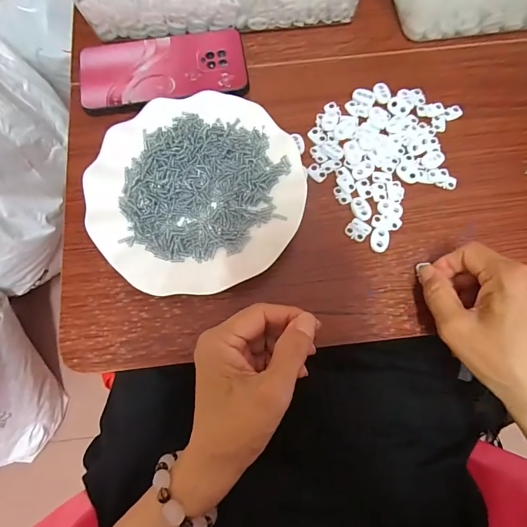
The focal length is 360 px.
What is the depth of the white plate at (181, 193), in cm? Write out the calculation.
Edge pixels: (82, 191), (307, 191)
Physical span across the view ≈ 19.8 cm
Span in pixels = 307 - 82 = 225 px
Distance from the camera = focal length * physical span / span in pixels = 360 * 19.8 / 225 = 31.7 cm
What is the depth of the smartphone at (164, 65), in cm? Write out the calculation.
Edge pixels: (80, 81), (245, 58)
Physical span across the view ≈ 16.7 cm
Span in pixels = sqrt((245 - 80)^2 + (81 - 58)^2) = 167 px
Distance from the camera = focal length * physical span / span in pixels = 360 * 16.7 / 167 = 36.0 cm
